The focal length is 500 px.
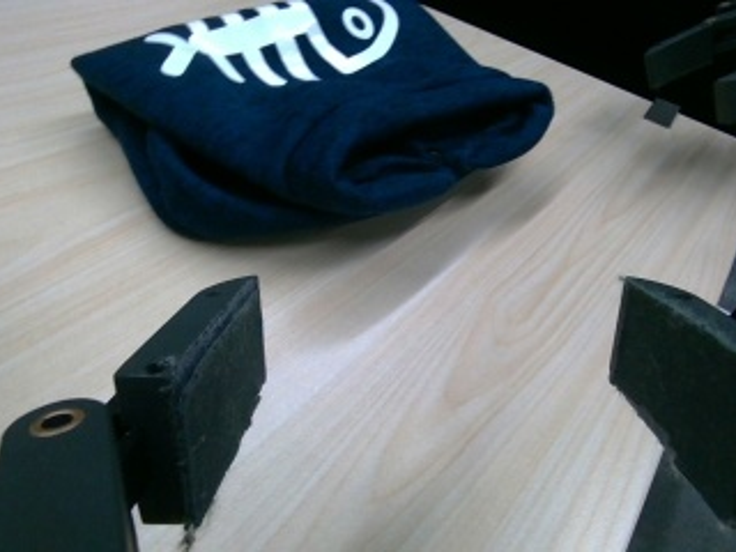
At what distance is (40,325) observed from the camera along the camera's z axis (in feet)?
0.59

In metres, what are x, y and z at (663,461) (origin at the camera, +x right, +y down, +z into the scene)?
(0.108, 0.068, 0.175)

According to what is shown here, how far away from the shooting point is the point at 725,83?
232mm

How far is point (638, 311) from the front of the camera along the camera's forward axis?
86 mm

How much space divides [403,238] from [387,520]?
12.9 cm

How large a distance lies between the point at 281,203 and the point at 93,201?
0.10 m

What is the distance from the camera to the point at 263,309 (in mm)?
199

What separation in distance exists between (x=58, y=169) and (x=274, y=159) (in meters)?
0.12

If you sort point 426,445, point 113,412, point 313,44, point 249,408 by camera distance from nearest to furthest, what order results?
point 113,412 → point 249,408 → point 426,445 → point 313,44

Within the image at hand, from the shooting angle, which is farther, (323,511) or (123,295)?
(123,295)

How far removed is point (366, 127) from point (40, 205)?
14.7 centimetres

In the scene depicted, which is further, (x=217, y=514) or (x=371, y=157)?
(x=371, y=157)

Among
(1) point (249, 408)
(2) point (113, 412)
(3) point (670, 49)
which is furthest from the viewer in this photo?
(3) point (670, 49)

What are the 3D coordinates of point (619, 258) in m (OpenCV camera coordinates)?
(0.130, -0.009, 0.249)

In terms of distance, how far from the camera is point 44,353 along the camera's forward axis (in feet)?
0.57

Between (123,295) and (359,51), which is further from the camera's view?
(359,51)

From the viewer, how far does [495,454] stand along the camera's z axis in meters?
0.17

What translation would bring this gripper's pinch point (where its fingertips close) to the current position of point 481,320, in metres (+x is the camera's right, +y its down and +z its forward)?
(0.032, 0.011, 0.095)

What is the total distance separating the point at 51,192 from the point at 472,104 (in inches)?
7.79

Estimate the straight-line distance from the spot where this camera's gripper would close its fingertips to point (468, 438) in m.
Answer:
0.08

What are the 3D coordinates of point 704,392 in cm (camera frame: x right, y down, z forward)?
(5.0, 1.7, 7.1)

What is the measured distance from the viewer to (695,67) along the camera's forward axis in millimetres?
300

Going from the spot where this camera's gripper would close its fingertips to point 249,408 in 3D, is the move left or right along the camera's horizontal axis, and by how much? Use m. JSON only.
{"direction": "left", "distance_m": 0.037}

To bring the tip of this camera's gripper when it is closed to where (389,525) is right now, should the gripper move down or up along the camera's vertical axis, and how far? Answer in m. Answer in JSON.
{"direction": "down", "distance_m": 0.066}

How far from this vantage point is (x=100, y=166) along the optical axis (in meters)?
0.25

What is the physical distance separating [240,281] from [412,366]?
0.11 metres

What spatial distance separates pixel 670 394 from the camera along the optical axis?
0.08 metres
